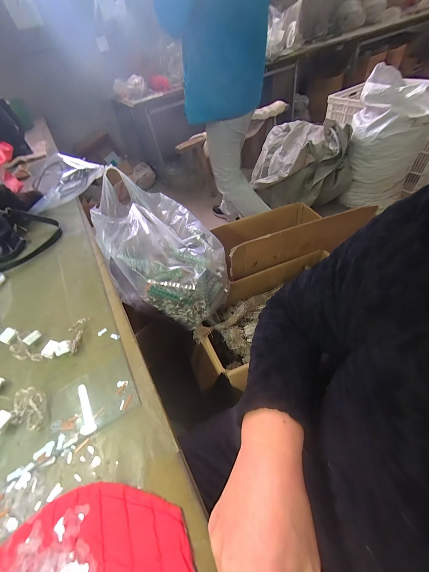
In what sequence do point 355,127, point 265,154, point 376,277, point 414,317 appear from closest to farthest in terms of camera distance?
1. point 414,317
2. point 376,277
3. point 355,127
4. point 265,154

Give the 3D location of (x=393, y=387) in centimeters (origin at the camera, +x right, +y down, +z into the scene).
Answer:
(12.5, 7.1, 16.0)

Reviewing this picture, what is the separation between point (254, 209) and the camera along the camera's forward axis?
4.926 ft

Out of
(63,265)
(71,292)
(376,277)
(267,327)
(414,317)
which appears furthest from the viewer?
(63,265)

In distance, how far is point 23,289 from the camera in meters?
0.551

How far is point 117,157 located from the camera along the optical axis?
96.03 inches

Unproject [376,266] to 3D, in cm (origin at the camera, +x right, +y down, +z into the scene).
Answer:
(13.1, -1.5, 18.4)

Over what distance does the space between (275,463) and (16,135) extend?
175.1cm

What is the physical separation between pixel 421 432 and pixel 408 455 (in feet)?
0.057

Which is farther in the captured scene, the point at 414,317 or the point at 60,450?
the point at 60,450

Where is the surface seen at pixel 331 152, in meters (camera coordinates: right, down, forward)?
(0.693, -0.794, 1.353)

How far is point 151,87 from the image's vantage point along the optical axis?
6.487 ft

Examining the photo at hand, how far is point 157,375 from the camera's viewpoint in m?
0.570

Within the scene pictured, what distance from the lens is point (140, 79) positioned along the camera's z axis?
191.0cm

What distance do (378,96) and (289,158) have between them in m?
0.532

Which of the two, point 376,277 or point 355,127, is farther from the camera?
point 355,127

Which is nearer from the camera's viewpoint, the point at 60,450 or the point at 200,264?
the point at 60,450

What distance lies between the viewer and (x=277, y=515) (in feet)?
0.543

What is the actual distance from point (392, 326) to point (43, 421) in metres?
0.457

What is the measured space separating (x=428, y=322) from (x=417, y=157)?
184.8 cm

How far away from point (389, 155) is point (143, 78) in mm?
1984

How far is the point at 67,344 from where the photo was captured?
405 millimetres

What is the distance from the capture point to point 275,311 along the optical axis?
0.322m
